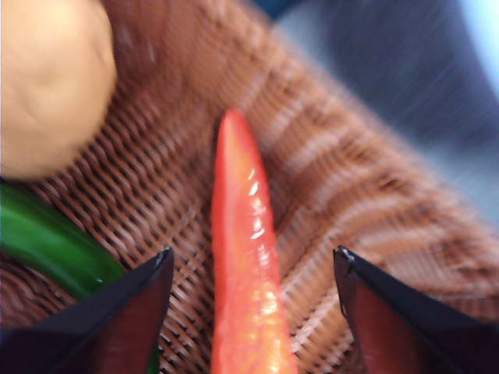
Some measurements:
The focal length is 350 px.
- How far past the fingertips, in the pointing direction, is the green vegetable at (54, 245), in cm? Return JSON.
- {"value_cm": 2.6}
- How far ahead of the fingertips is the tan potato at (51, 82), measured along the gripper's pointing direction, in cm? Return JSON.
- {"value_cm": 3.5}
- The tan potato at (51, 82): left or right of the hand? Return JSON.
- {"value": "left"}
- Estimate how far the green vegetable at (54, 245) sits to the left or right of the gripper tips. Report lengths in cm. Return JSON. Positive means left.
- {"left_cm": 9.0}
